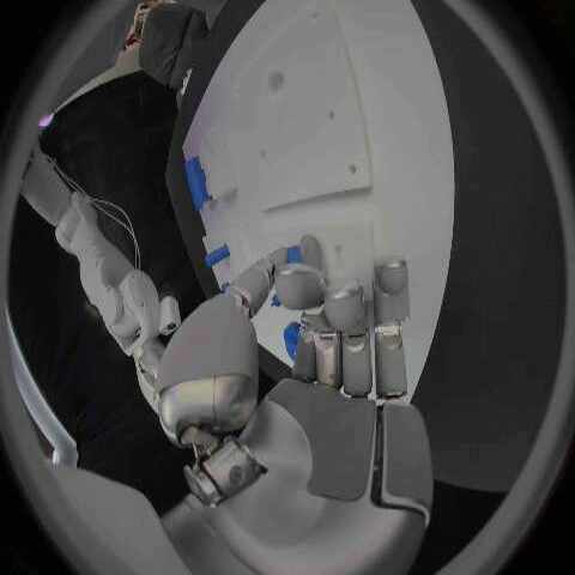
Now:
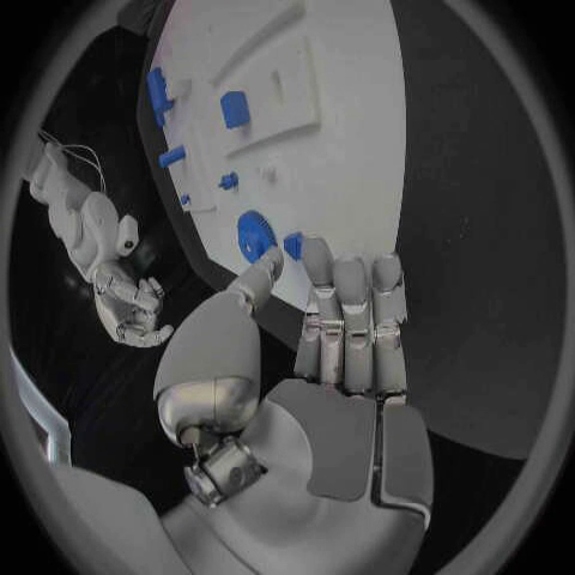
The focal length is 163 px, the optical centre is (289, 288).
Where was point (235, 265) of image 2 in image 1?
[273, 349]
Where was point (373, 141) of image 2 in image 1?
[413, 315]
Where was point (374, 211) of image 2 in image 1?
[406, 355]
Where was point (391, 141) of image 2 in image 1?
[427, 317]
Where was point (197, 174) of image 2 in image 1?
[240, 273]
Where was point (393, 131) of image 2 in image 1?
[430, 310]
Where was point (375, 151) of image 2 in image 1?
[414, 321]
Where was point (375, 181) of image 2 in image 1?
[410, 338]
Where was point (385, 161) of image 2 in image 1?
[420, 328]
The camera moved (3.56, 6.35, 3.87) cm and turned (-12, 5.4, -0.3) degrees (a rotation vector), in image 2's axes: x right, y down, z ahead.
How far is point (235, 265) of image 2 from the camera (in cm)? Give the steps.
Match in image 1: (273, 349)
Lens distortion: too large to triangulate
Depth ~ 28.7 cm
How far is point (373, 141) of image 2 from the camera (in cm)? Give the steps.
Match in image 1: (413, 315)
Lens distortion: too large to triangulate
Depth ~ 7.3 cm
